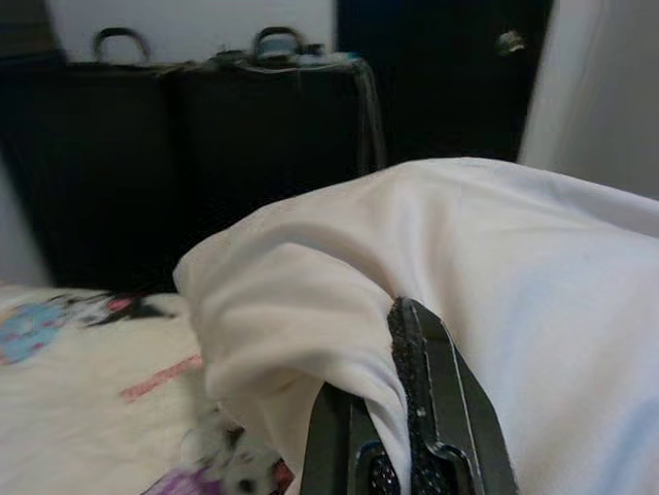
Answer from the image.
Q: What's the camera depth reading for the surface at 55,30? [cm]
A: Approximately 87.5 cm.
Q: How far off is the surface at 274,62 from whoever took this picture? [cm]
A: Approximately 85.7 cm.
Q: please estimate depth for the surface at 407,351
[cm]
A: Approximately 8.1 cm.
